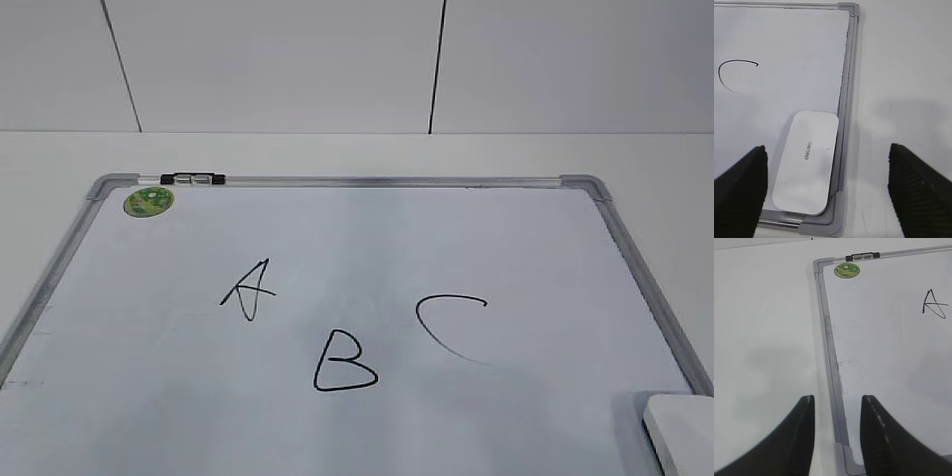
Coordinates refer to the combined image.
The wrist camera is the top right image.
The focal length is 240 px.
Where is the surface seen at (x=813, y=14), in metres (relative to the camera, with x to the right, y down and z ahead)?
(-0.040, -0.217, 0.503)

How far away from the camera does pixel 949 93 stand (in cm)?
38.0

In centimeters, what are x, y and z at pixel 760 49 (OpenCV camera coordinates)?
(-13.5, -12.9, 44.8)

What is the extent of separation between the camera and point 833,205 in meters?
0.286

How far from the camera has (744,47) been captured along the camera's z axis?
0.453 metres

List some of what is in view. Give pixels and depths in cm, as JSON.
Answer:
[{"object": "white eraser", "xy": [806, 161], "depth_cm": 28.8}]

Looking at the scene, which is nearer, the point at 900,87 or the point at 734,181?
the point at 734,181

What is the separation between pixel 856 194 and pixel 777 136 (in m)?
0.134

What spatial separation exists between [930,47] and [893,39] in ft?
0.218

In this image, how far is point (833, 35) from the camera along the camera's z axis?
1.520 feet

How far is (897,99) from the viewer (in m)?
0.379

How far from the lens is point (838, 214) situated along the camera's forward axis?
278mm

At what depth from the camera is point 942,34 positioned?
1.498 feet

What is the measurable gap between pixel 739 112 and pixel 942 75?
33.0 centimetres

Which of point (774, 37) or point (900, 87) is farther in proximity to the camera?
point (774, 37)

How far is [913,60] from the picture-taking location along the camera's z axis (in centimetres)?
42.3

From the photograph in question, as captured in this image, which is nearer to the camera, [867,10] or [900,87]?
[900,87]

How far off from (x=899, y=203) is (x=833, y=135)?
8.06 inches
